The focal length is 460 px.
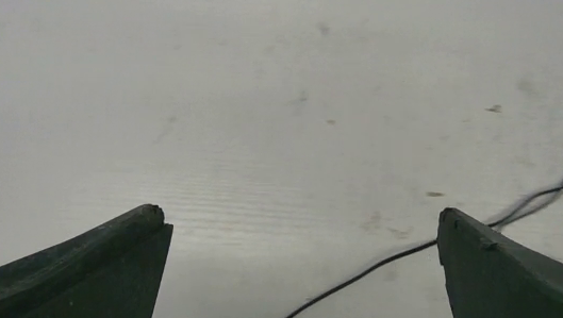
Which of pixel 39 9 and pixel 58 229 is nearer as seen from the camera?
pixel 58 229

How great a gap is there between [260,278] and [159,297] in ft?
0.222

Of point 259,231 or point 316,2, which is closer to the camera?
point 259,231

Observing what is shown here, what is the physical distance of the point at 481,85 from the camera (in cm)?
37.1

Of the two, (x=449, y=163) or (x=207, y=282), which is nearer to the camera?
(x=207, y=282)

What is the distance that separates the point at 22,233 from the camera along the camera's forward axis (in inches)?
12.12

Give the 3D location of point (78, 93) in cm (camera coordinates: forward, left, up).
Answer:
(33.0, 14.0, 4.6)

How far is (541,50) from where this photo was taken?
1.264 feet

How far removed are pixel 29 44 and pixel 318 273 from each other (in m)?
0.258

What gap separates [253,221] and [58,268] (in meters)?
0.235

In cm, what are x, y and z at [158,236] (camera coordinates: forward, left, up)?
(14.3, 3.7, -2.4)

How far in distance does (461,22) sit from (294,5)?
143 millimetres

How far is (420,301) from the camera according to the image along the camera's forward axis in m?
0.330

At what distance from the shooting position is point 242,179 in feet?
1.089

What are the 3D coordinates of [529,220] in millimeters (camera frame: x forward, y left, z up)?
(353, -199, -49)

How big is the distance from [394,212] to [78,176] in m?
0.224

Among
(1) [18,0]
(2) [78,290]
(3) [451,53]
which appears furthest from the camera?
(3) [451,53]

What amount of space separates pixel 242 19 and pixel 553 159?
10.95 inches

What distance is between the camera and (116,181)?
321 millimetres

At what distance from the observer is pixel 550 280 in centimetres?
8.1

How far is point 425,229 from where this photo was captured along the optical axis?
1.118 feet

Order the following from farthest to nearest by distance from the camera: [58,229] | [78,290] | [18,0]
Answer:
1. [18,0]
2. [58,229]
3. [78,290]

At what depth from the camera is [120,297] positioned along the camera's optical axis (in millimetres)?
118
